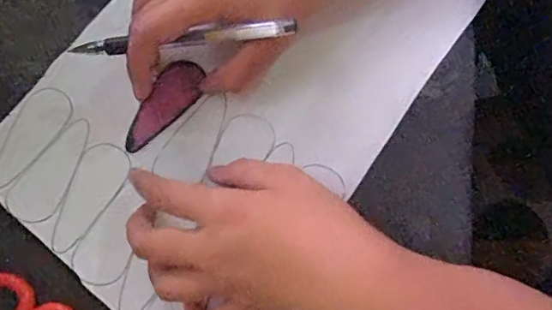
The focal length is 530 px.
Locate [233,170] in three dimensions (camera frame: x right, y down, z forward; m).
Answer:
(-0.024, 0.009, 0.304)

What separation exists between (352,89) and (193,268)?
0.156m

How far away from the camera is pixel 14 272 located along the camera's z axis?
31.2 cm

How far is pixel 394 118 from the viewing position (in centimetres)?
33.9

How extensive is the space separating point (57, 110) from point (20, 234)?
0.268 feet

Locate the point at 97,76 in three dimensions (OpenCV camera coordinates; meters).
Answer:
(-0.117, -0.051, 0.348)

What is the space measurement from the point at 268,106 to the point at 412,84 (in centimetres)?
9.5

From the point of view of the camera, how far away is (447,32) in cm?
35.4

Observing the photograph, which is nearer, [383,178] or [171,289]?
[171,289]

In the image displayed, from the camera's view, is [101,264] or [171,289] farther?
[101,264]

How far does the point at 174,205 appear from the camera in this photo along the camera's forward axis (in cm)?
28.9

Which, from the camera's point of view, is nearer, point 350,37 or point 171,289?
point 171,289

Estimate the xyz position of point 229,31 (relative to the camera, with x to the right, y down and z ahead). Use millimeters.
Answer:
(-26, -70, 301)

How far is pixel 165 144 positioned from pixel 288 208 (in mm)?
102

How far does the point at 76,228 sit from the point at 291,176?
139mm

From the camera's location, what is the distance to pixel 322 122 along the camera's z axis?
0.340 metres

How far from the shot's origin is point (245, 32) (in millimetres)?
299

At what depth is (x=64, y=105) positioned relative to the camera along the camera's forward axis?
347 mm

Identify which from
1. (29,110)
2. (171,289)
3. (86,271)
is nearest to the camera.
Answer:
(171,289)

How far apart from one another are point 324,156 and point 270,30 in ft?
0.280

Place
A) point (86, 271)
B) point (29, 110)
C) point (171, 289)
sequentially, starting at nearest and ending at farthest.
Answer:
point (171, 289), point (86, 271), point (29, 110)

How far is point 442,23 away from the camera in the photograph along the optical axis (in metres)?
0.357

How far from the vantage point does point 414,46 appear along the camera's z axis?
0.354m
